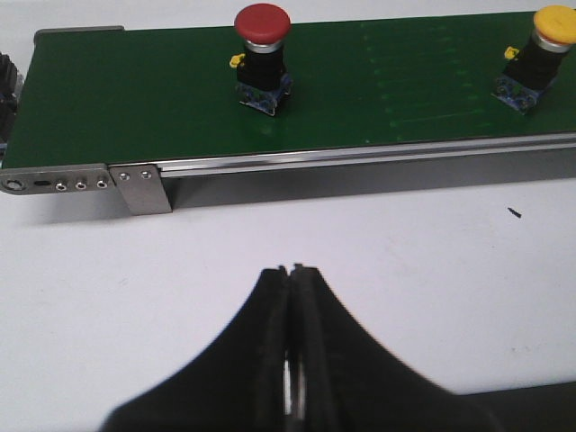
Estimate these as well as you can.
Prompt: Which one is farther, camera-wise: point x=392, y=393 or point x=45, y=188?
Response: Point x=45, y=188

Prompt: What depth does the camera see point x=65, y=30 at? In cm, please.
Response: Approx. 39.7 centimeters

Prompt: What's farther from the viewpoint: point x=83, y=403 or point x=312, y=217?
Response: Point x=312, y=217

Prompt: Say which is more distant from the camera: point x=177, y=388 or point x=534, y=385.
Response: Point x=534, y=385

